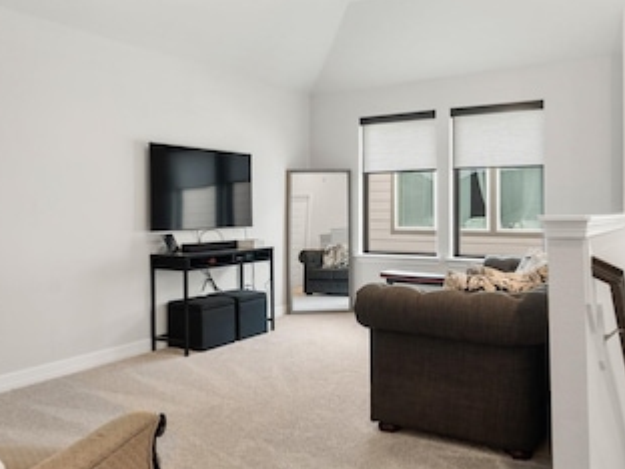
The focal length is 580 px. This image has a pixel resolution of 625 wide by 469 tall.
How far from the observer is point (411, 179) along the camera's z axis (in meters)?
6.59

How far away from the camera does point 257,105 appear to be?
246 inches

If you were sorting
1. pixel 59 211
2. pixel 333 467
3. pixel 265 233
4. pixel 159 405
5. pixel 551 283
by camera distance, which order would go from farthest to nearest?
pixel 265 233
pixel 59 211
pixel 159 405
pixel 333 467
pixel 551 283

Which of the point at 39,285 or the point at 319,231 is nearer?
the point at 39,285

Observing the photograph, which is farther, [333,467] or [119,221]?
[119,221]

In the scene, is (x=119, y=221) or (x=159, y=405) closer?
(x=159, y=405)

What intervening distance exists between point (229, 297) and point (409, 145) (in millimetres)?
2755

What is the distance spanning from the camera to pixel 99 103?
15.0ft

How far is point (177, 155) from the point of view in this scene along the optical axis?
5.09 metres

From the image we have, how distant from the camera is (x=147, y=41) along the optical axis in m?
4.89

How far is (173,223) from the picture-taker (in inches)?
200

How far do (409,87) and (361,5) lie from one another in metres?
1.20

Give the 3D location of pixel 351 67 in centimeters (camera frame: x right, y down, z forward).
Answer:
(44, -187, 643)

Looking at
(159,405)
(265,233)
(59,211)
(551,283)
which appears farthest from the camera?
(265,233)

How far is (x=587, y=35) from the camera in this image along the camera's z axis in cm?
513

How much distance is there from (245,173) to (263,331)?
1606 mm

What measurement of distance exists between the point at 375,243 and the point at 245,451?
4189 millimetres

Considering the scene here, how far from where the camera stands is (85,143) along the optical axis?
4471 mm

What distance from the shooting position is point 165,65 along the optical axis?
514 cm

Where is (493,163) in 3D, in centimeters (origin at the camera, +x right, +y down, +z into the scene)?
(191, -75, 605)

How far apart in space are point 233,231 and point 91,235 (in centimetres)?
164

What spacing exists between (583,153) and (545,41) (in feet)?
3.66

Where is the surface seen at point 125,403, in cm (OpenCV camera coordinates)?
(-116, 105, 365)
